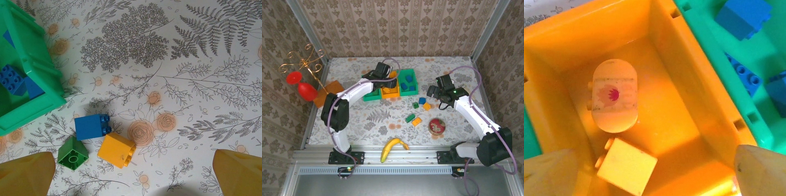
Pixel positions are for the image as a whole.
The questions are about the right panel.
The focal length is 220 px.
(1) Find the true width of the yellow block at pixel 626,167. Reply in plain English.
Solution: Side to side, the width of the yellow block at pixel 626,167 is about 3.8 centimetres.
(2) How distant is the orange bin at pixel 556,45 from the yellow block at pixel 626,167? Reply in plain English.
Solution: The estimated distance from the orange bin at pixel 556,45 to the yellow block at pixel 626,167 is 10.9 centimetres.
